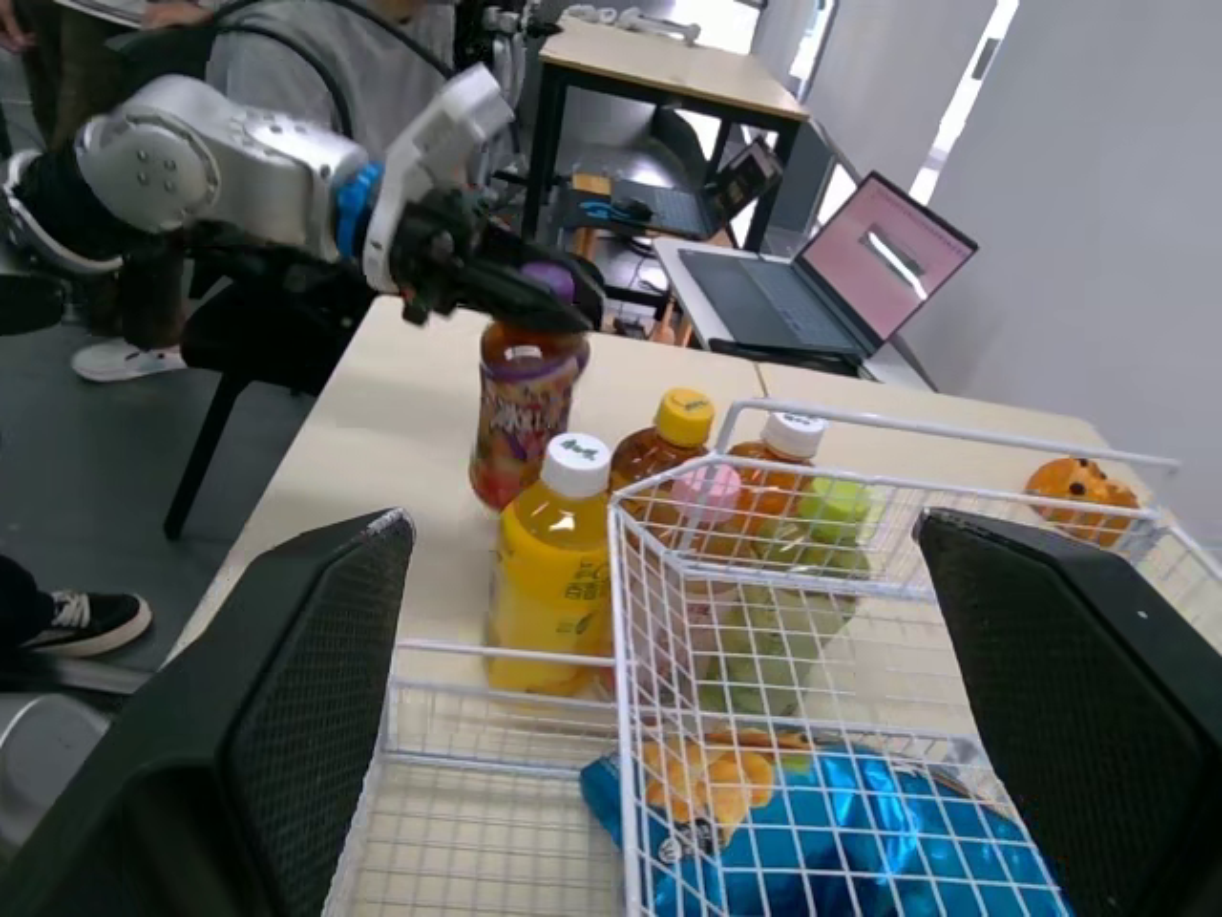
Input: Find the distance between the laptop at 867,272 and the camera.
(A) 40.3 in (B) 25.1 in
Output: (A) 40.3 in
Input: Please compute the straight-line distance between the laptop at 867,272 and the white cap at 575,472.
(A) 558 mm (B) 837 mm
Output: (B) 837 mm
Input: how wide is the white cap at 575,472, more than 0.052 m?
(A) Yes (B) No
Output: (B) No
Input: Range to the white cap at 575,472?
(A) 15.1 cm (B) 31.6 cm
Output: (B) 31.6 cm
